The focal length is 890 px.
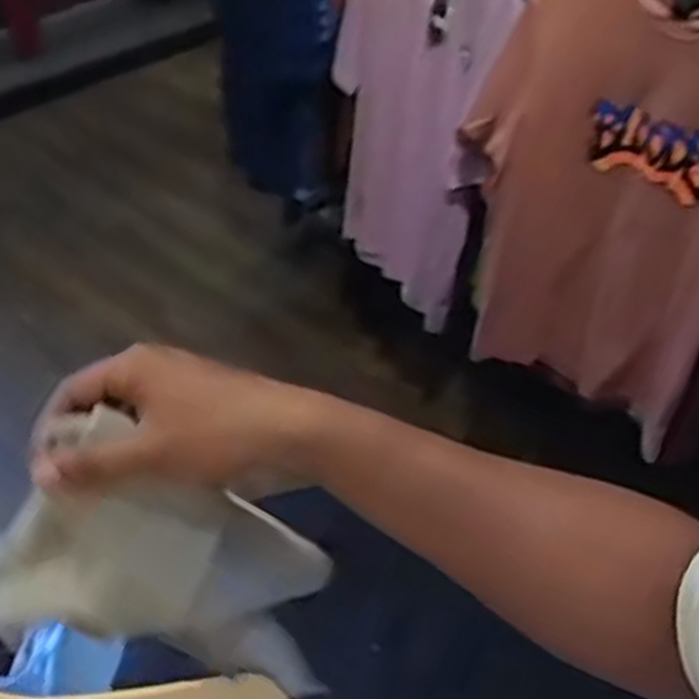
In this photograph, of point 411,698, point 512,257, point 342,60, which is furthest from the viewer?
point 342,60

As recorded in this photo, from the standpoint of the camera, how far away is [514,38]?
51.45 inches

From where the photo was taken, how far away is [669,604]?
0.46 metres

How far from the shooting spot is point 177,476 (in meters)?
0.45

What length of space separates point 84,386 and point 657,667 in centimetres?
32.9

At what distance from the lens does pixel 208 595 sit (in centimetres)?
49.6

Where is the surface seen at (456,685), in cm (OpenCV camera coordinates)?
(11.2, 35.5, 95.6)

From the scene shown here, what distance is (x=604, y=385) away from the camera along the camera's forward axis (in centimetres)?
159.8

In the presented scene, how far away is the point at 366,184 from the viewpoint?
1.94 metres

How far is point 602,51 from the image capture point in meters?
1.25

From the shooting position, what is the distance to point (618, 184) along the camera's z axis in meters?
1.37

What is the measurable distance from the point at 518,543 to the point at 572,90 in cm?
99.6

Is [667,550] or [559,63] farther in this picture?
[559,63]

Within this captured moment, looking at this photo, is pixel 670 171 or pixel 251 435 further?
pixel 670 171

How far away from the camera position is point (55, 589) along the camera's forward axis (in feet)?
1.56

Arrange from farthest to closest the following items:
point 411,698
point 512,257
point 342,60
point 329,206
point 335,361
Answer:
point 329,206, point 335,361, point 342,60, point 512,257, point 411,698

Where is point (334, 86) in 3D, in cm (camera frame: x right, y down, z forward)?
(-3.2, -53.9, 182.0)

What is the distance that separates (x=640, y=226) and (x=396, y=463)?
1.07m

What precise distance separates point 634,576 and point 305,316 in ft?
6.03

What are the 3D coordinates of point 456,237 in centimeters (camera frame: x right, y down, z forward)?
(20.2, -21.5, 171.5)

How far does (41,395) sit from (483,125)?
1.41 meters

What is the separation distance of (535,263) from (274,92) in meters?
0.70

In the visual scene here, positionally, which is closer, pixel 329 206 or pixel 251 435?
pixel 251 435
